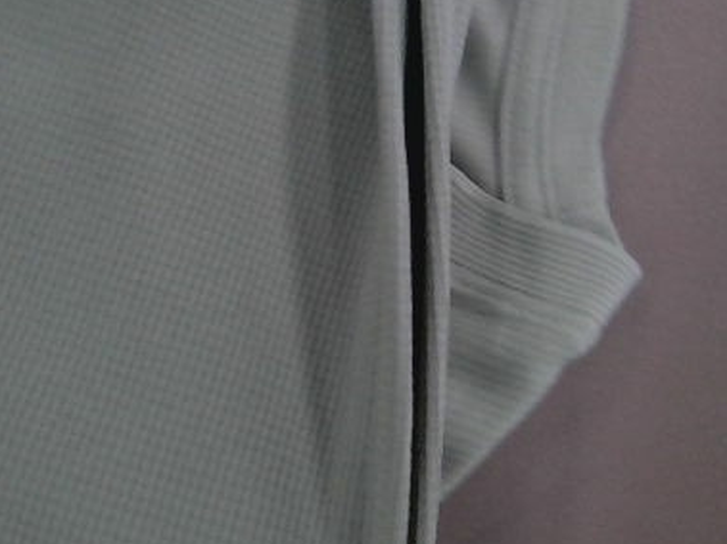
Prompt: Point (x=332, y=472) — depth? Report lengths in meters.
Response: It's about 0.175 m away.

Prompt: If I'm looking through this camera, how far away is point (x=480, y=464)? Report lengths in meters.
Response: 0.194 m, roughly.

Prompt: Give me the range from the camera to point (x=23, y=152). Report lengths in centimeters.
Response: I'd say 18.8 cm.

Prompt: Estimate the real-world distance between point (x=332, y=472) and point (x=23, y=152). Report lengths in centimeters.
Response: Somewhere around 9.5 cm.

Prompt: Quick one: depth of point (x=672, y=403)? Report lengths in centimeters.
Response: 20.8 cm.

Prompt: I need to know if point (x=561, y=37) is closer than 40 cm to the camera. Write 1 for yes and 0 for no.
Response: 1

